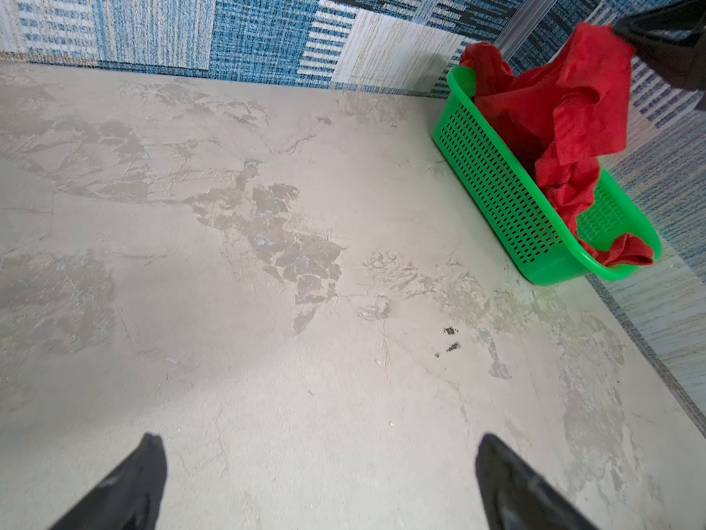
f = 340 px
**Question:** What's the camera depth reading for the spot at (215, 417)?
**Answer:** 0.252 m

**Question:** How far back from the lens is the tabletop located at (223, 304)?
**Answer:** 0.296 m

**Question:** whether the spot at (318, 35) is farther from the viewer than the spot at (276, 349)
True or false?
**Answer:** true

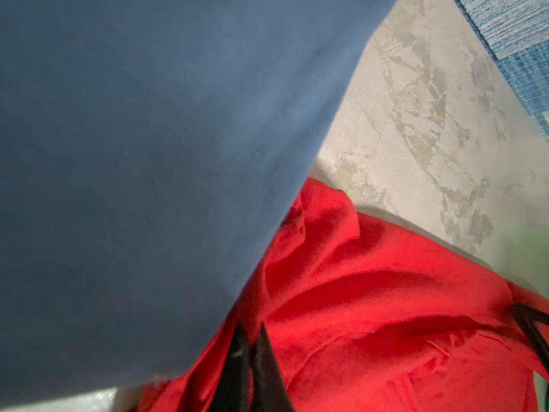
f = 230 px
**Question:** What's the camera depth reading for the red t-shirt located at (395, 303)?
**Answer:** 0.203 m

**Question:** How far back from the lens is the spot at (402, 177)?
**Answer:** 0.230 m

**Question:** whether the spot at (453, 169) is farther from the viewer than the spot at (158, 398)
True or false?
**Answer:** true

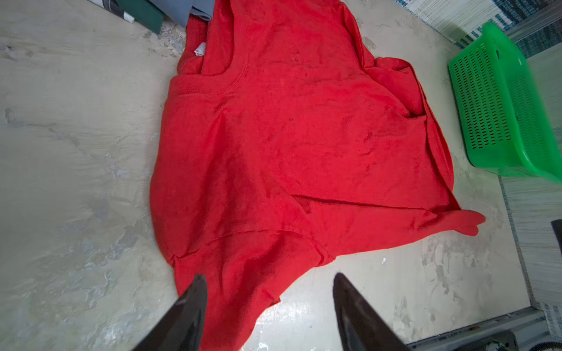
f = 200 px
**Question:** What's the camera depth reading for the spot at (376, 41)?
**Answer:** 0.430 m

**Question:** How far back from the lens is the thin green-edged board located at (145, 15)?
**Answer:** 0.212 m

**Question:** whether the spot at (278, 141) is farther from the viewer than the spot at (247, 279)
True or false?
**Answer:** true

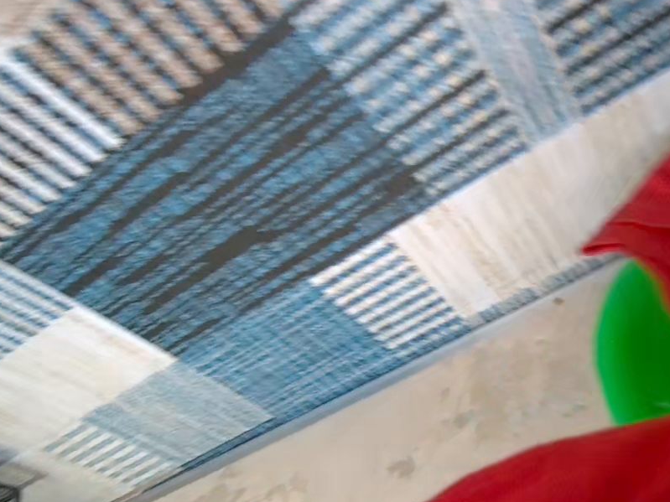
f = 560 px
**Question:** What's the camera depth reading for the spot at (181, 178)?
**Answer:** 0.366 m

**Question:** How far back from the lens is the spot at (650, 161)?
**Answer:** 0.341 m

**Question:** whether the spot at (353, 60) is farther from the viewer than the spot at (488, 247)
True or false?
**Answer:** false

